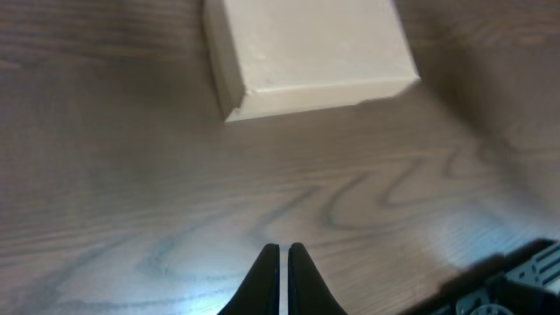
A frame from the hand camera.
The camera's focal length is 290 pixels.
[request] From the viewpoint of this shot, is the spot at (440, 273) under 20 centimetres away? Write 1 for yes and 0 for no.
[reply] 0
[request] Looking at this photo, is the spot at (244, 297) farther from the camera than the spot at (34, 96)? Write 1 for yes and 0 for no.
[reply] 0
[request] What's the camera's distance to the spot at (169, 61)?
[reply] 31.9 centimetres
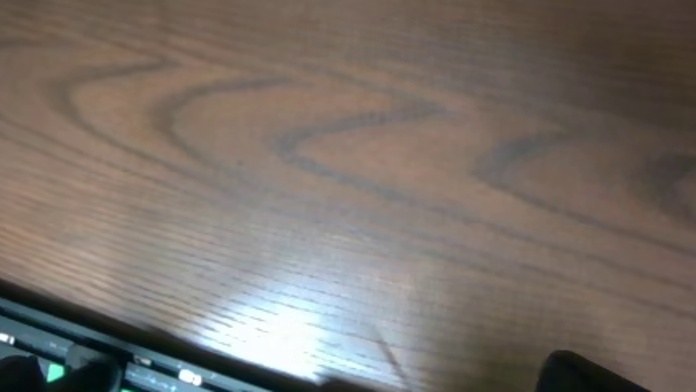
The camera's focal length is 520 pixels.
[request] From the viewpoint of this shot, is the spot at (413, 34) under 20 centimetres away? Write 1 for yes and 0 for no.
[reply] 0
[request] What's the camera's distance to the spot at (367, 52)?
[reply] 36.1 centimetres
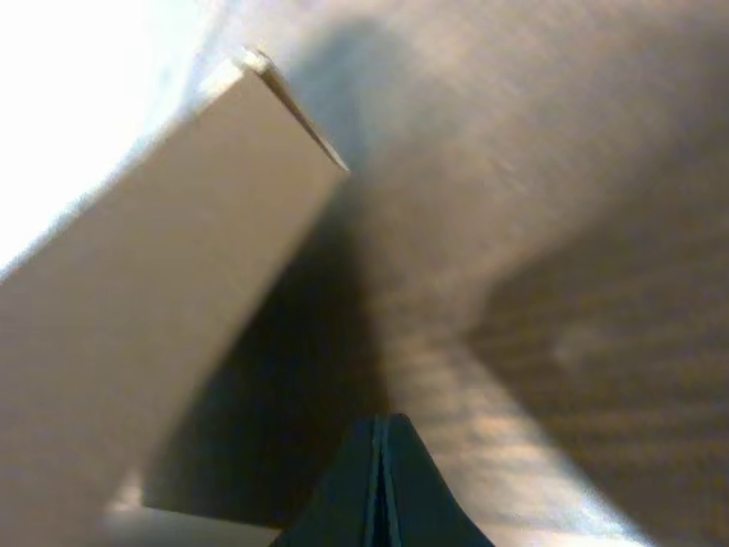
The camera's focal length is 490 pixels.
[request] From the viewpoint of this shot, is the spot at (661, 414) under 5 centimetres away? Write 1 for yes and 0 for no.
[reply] 0
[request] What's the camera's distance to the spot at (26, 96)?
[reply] 36.9 centimetres
